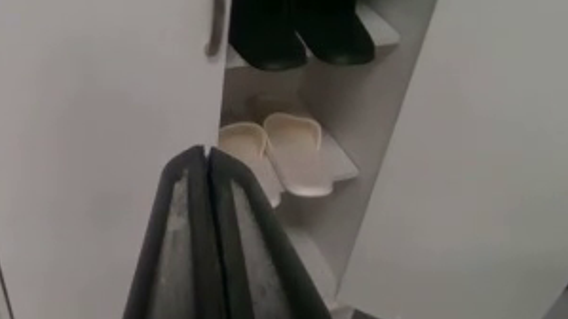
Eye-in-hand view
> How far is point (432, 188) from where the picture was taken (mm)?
Roughly 780 millimetres.
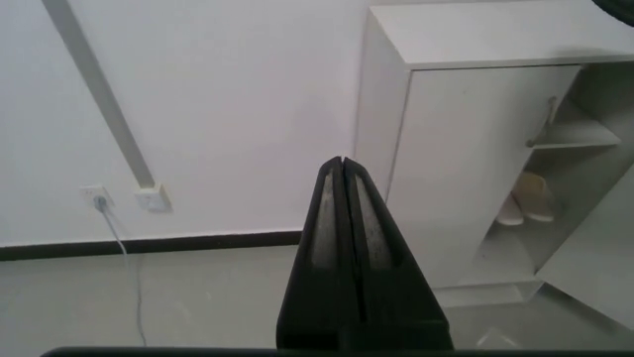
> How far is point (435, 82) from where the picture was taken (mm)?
Roughly 428 millimetres.
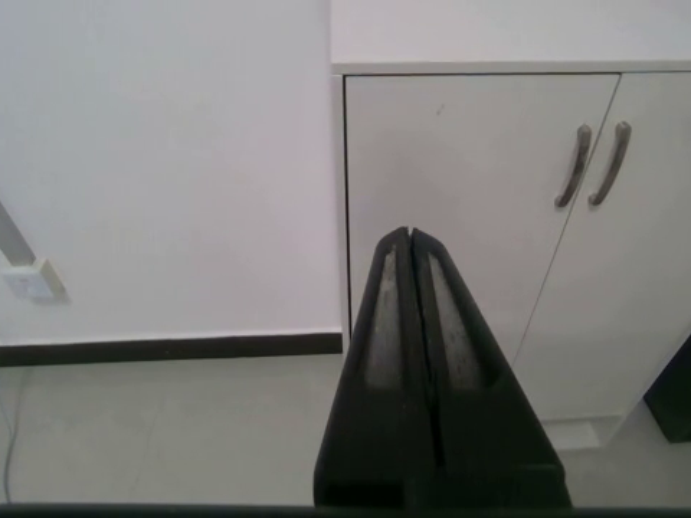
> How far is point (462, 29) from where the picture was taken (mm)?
Roughly 427 millimetres.
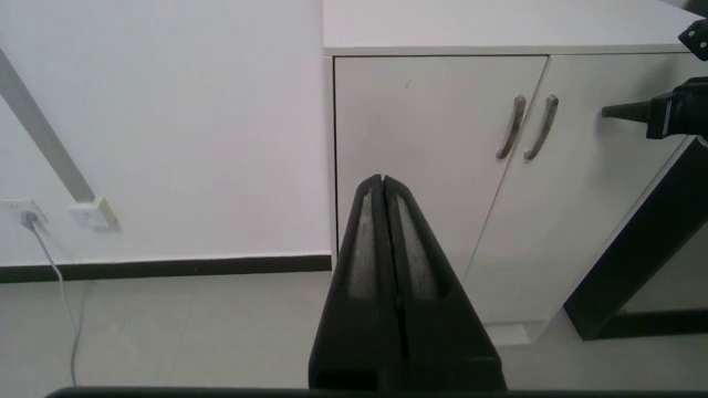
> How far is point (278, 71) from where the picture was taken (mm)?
Roughly 665 millimetres.
